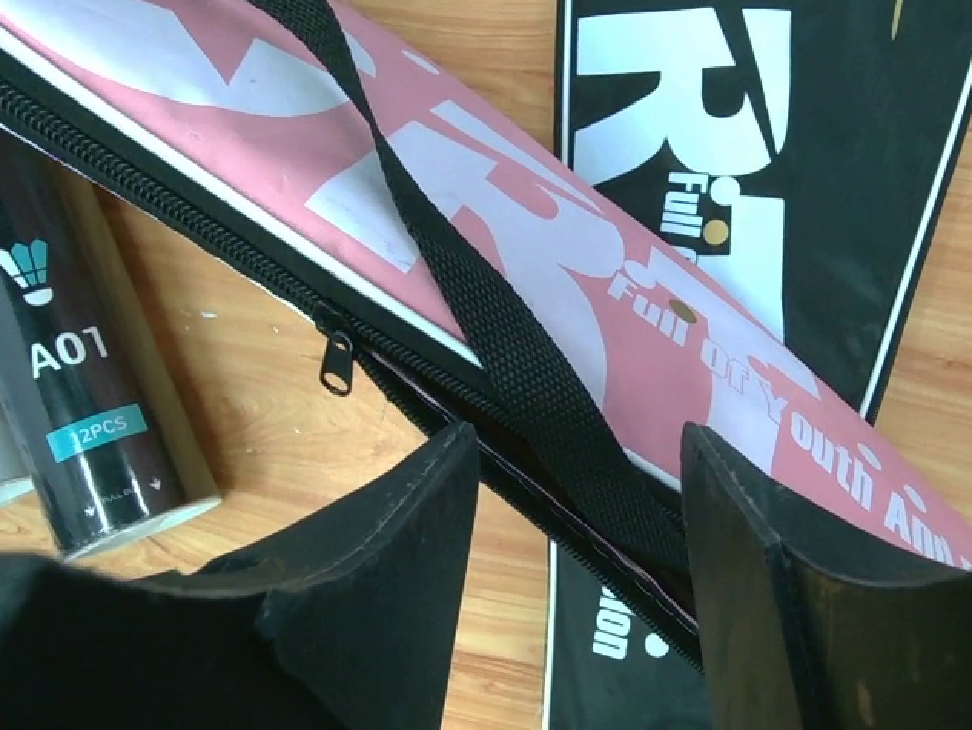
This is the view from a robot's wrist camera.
If the wrist camera were aimed at the zipper teeth @ 212,231, which way should it pan to aim at the black strap @ 545,400, left or right?
Answer:
Right
Which way should the pink cover @ 185,57 slide to reach the nearer side edge of the photo, left or right?
Answer:
Left
Which direction would be a mistaken instruction for sliding from the black strap @ 545,400 over to the zipper teeth @ 212,231 in this image, left or right?
Answer:
Right
